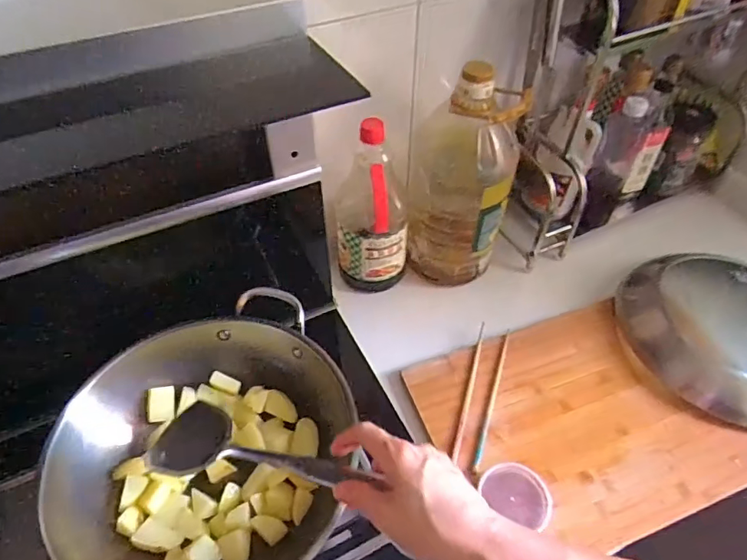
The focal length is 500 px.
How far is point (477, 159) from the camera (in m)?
0.679
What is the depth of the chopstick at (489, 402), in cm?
71.0
